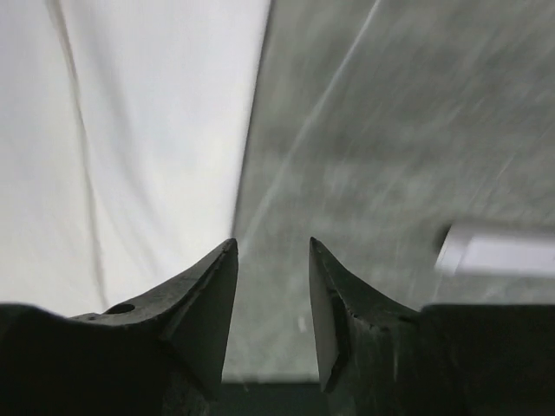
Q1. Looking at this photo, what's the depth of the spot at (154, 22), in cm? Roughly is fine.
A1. 19 cm

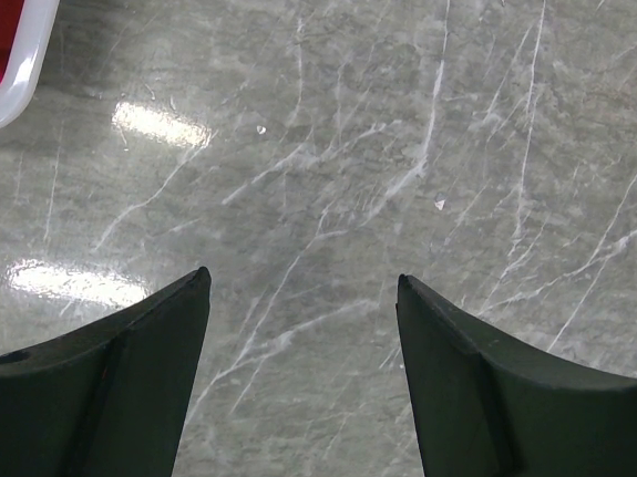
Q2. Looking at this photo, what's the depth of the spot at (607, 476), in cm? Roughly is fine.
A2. 5 cm

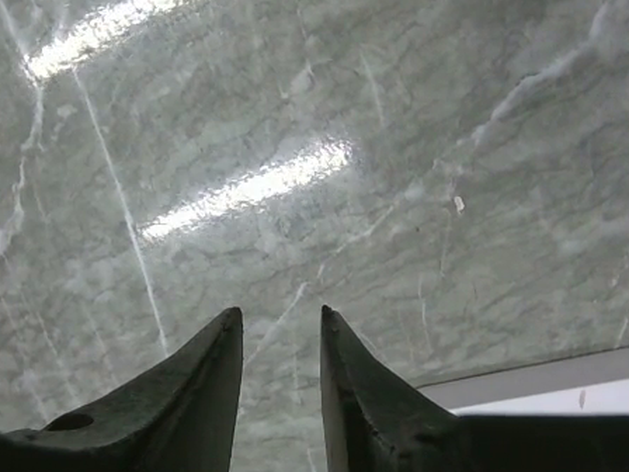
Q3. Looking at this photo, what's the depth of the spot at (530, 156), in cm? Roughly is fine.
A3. 22 cm

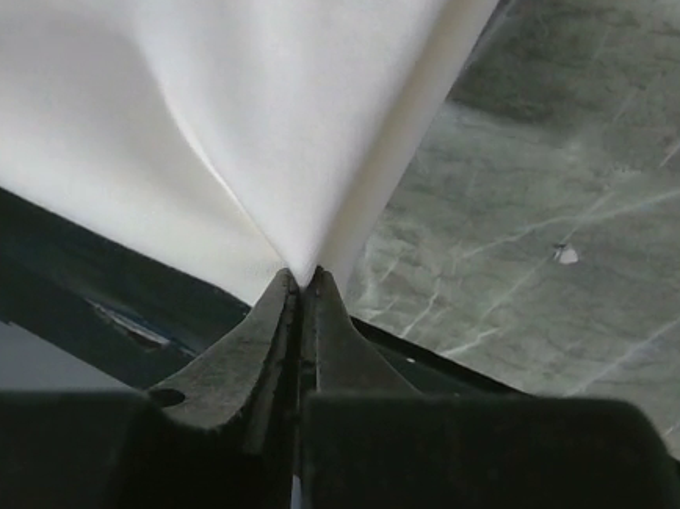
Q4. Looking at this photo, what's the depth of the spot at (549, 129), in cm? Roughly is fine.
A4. 23 cm

